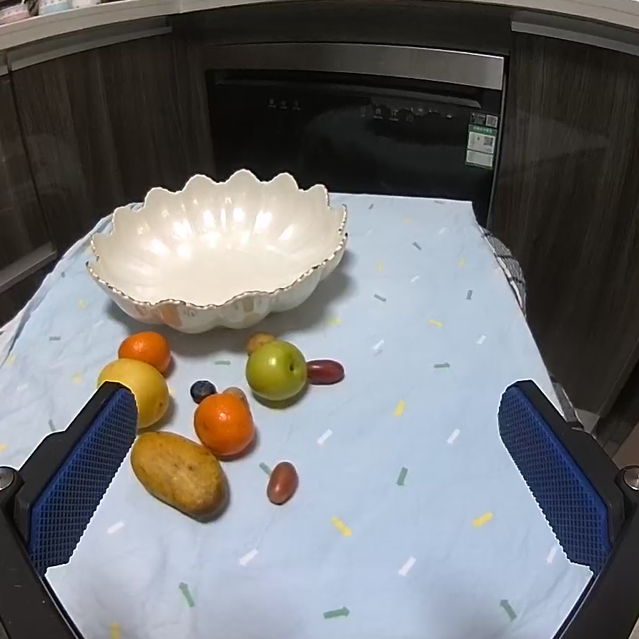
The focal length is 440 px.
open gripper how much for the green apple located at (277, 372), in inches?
Around 1.8 in

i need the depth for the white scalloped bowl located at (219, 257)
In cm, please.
Around 52.1 cm

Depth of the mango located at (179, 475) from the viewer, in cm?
Around 24.7 cm

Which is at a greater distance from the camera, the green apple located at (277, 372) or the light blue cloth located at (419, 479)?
The green apple

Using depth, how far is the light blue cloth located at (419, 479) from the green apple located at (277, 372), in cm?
Around 13.0 cm

